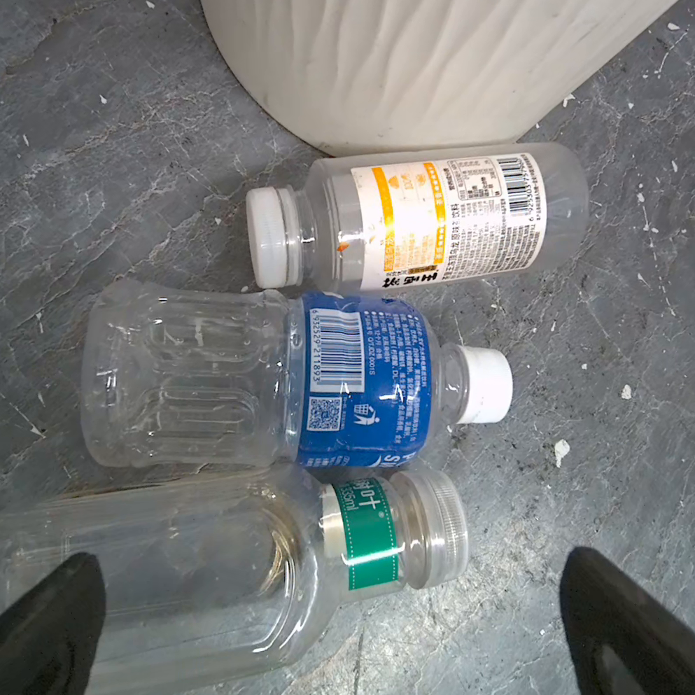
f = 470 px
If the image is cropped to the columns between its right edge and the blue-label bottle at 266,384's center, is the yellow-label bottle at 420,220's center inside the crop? yes
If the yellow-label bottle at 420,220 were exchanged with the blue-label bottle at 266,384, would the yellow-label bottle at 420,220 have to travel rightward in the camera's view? no
